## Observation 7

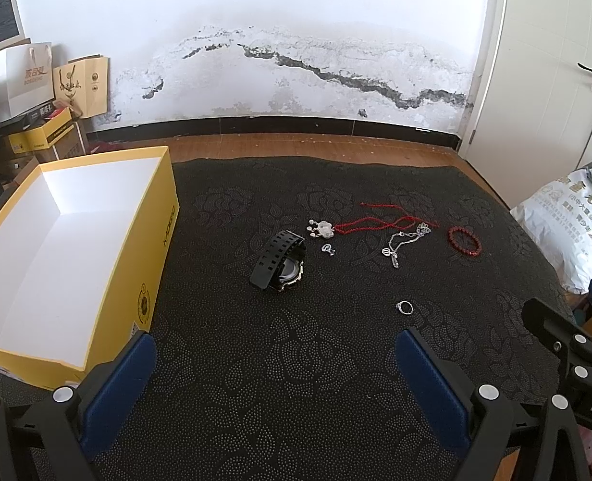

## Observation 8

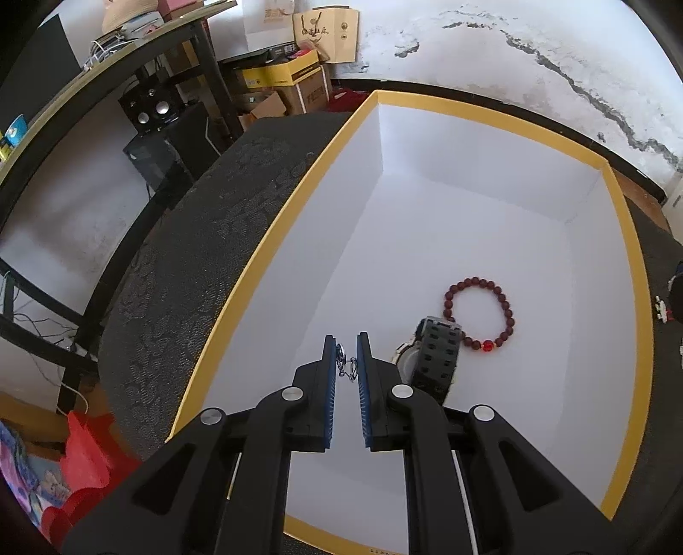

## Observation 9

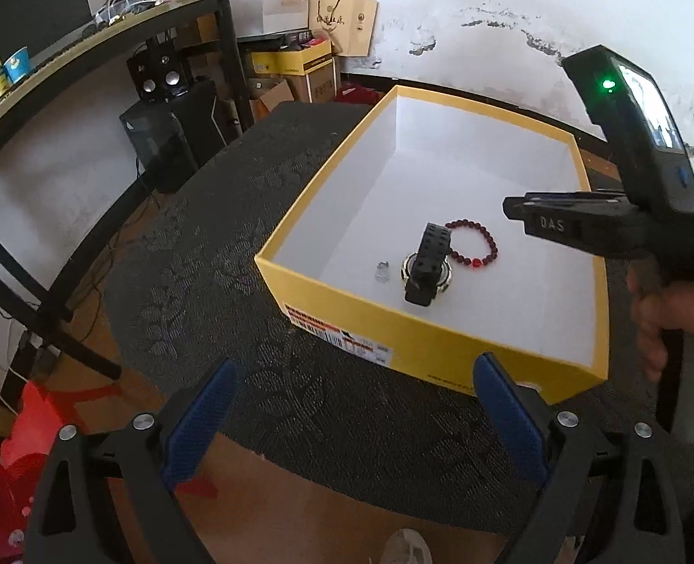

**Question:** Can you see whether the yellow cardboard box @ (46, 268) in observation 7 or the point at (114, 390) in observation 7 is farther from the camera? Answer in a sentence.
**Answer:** That's the yellow cardboard box @ (46, 268) in observation 7.

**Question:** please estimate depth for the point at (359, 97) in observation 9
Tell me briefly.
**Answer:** Roughly 132.3 centimetres from the viewpoint.

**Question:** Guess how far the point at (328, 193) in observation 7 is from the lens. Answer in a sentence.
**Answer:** I'd say 49.4 centimetres.

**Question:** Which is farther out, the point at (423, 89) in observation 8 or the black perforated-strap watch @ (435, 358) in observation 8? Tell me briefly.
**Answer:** the point at (423, 89) in observation 8

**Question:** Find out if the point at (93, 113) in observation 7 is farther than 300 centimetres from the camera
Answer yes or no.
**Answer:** no

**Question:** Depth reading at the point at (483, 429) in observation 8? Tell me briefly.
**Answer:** Roughly 5.7 centimetres from the viewpoint.

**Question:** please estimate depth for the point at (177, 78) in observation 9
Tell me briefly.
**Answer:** About 72.1 centimetres from the camera.

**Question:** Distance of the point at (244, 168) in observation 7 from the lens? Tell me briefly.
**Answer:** Close to 53.0 centimetres.

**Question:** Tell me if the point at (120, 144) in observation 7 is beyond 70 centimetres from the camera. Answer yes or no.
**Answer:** yes

